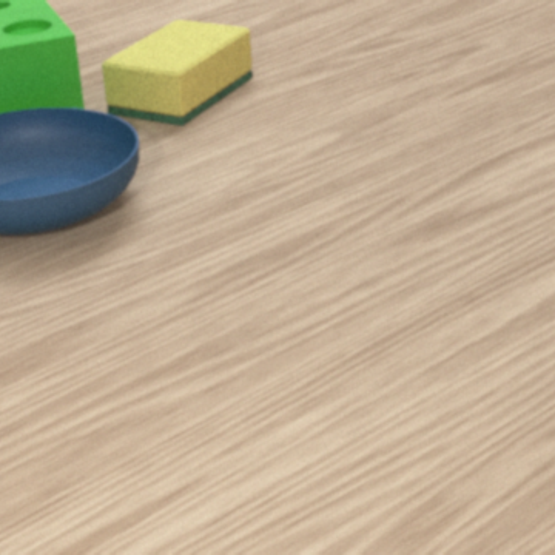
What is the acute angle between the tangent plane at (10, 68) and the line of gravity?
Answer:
0 degrees
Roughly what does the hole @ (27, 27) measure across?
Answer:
1.2 inches
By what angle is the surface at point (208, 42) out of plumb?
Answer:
88 degrees
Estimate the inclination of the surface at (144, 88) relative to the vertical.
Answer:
0 degrees
